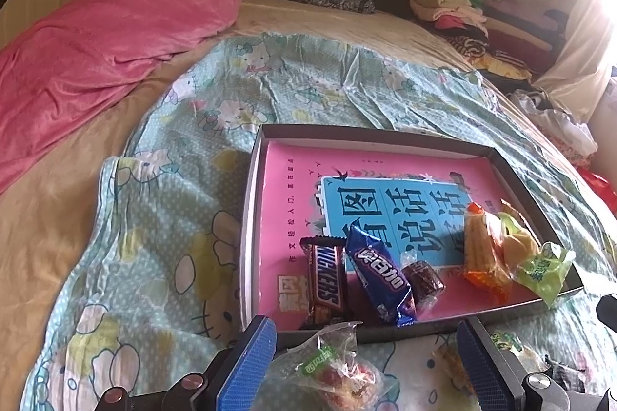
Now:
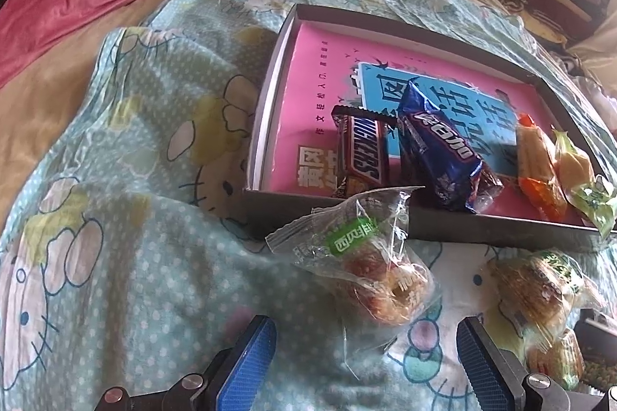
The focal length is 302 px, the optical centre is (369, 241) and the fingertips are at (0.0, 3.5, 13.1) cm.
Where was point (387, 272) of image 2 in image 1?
[343, 382]
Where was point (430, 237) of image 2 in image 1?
[385, 339]
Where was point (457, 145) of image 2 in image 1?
[391, 277]
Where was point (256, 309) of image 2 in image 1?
[261, 408]
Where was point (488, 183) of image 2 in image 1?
[429, 288]
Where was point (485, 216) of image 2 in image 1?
[425, 321]
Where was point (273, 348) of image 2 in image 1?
out of view
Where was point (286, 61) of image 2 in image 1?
[258, 195]
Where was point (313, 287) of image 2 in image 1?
[298, 390]
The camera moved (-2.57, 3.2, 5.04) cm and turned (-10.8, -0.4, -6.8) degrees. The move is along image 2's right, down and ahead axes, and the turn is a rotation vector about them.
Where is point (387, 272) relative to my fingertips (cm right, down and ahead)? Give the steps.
Same point in image 1: (343, 382)
Lens distortion: too large to triangulate
Depth by eye ~ 10.7 cm
Right of the camera = (x - centre x) * depth / focal length = (387 - 369) * 10.7 / 302 = 0.6 cm
Down from the camera = (y - centre y) * depth / focal length = (272 - 241) * 10.7 / 302 = 1.1 cm
Offset = (right, down, depth) - fingertips = (0.6, 1.1, 10.7) - (0.0, 3.5, 13.1) = (0.6, -2.4, -2.4) cm
Between the fingers? no
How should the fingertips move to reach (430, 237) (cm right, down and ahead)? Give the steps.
Same point in image 1: (385, 339)
Lens distortion: small
Without the rotation = (385, 339) rotated by (10.8, 0.4, 6.8) degrees = (378, 280)
Disparity in x = 378 - 430 = -52 px
Pixels from centre = 378 - 369 = 9 px
Depth = (focal length * move right - pixels from centre * move ahead) / disparity = (302 * (-2.57) - 9 * 5.04) / (-52) = (-776.14 - 45.36) / (-52) = -821.5 / (-52) = 15.8 cm
Right of the camera = (x - centre x) * depth / focal length = (430 - 369) * 15.8 / 302 = 3.2 cm
Down from the camera = (y - centre y) * depth / focal length = (237 - 241) * 15.8 / 302 = -0.2 cm
Offset = (right, down, depth) - fingertips = (3.2, -0.2, 15.8) - (0.0, 3.5, 13.1) = (3.2, -3.7, 2.7) cm
Between the fingers? no
